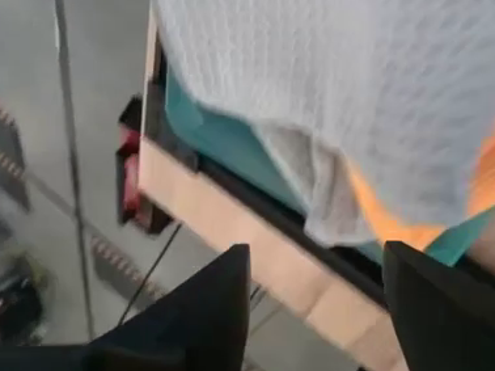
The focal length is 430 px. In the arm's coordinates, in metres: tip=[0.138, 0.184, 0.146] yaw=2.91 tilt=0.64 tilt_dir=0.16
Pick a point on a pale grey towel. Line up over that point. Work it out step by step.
Pale grey towel: at (377, 66)
Spot straight below the gripper: (383, 182)
Error right in the image: about -0.010 m
Error up in the image: about 0.035 m
Image right, in the arm's axes = (cos(yaw), sin(yaw)) = (cos(2.91), sin(2.91)) = (-0.973, 0.230)
Image up, in the arm's axes = (-sin(yaw), cos(yaw)) = (-0.230, -0.973)
Move = error right * image right + error up * image up = -0.010 * (-0.973, 0.230) + 0.035 * (-0.230, -0.973) = (0.002, -0.036) m
New position = tip + move = (0.138, 0.184) + (0.002, -0.036) = (0.140, 0.148) m
Length of the move = sqrt(0.002^2 + (-0.036)^2) = 0.036 m
Already lined up (within 0.02 m)? 0.036 >= 0.02, so no
